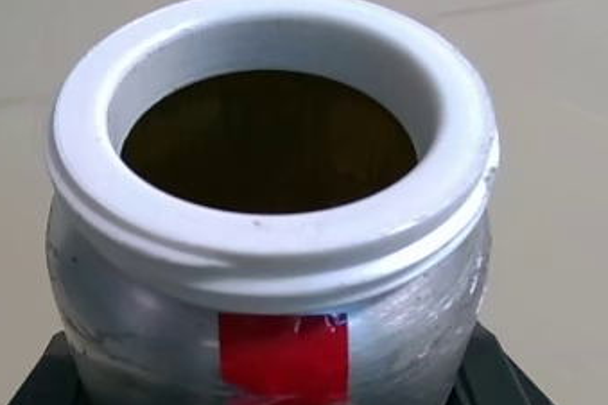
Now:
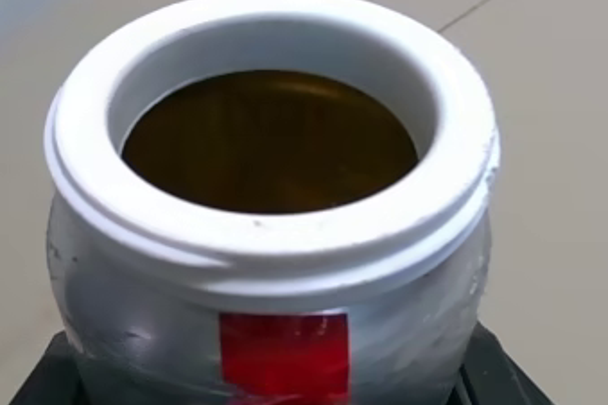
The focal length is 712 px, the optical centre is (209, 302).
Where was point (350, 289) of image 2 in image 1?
moved
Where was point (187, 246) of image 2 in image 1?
moved
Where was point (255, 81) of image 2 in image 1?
moved
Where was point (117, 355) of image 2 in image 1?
on the gripper
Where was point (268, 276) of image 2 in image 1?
moved
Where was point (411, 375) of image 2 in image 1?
on the gripper
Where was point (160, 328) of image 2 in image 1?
moved
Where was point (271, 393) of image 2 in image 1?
on the gripper
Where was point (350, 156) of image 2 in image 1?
on the gripper
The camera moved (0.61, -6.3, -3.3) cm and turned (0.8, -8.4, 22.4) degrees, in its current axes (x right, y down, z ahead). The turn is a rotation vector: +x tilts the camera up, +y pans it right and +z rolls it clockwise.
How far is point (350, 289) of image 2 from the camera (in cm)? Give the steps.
Match in image 1: it moved, so can't triangulate
Depth by eye ≈ 6.4 cm
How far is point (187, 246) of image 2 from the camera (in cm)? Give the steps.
Match in image 1: it moved, so can't triangulate
Depth by eye ≈ 6.2 cm
